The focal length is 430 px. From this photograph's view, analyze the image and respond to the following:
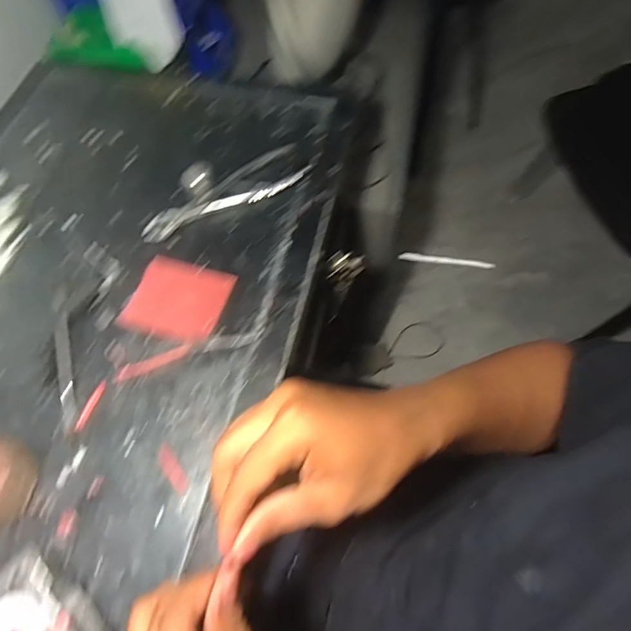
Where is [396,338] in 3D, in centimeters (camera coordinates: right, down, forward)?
(22.5, 6.3, 119.5)

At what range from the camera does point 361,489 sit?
246 millimetres

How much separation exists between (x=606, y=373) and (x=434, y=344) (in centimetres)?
85.4

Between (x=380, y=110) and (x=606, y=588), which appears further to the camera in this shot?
(x=380, y=110)

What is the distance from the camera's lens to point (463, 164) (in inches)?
53.05

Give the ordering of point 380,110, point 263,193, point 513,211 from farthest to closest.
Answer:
point 513,211, point 380,110, point 263,193

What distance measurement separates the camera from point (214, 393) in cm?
41.1

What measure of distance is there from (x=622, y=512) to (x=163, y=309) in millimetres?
403

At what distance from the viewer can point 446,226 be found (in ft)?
4.575

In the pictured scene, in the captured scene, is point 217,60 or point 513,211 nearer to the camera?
point 217,60

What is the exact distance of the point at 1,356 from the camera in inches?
18.00

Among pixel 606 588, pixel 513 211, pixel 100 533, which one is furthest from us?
pixel 513 211

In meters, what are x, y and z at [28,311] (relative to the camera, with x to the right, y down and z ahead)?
(-0.324, -0.005, 0.488)

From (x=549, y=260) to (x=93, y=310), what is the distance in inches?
50.72

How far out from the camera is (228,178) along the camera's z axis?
0.521 meters

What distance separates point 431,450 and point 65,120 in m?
0.618

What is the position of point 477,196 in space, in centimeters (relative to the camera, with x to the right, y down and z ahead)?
(50.0, -36.7, 133.6)

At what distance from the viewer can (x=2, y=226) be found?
514 millimetres

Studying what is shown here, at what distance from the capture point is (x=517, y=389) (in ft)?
1.126

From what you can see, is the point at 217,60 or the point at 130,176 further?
the point at 217,60

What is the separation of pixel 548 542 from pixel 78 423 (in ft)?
1.270

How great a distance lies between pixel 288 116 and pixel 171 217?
0.694 ft

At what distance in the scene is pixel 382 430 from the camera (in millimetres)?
252
